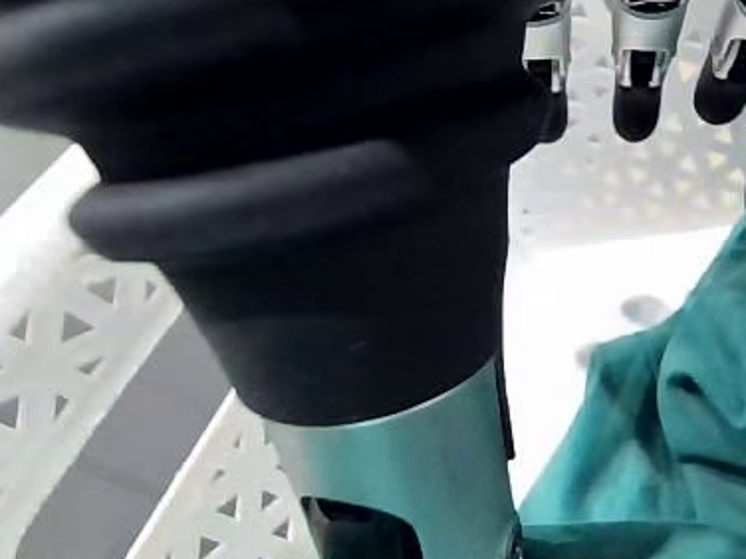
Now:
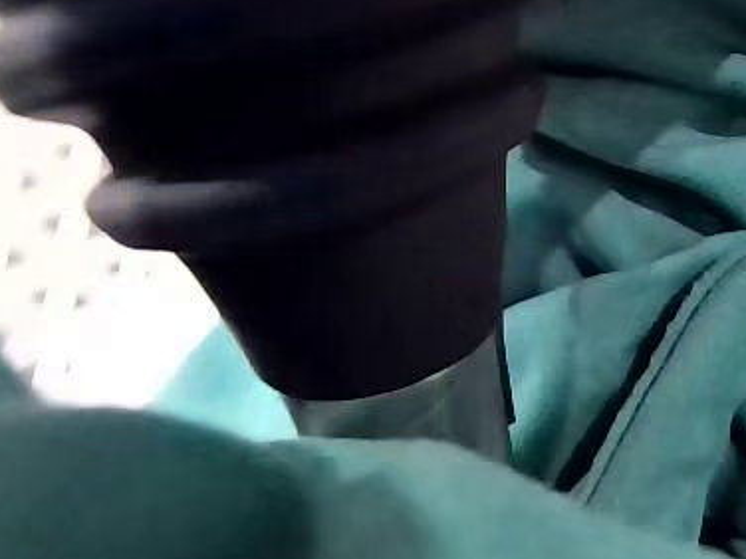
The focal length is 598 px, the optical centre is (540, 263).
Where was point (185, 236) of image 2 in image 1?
on the gripper
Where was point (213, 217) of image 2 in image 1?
on the gripper
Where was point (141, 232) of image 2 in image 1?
on the gripper
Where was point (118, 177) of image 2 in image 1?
on the gripper
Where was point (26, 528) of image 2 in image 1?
out of view
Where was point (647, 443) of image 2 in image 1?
out of view
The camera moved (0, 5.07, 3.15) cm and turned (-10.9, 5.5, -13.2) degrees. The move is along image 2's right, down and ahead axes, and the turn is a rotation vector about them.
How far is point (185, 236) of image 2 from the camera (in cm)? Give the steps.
In image 1: it moves with the camera, so can't triangulate
Estimated depth ≈ 6.1 cm
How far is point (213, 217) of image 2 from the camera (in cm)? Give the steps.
In image 1: it moves with the camera, so can't triangulate
Estimated depth ≈ 6.0 cm
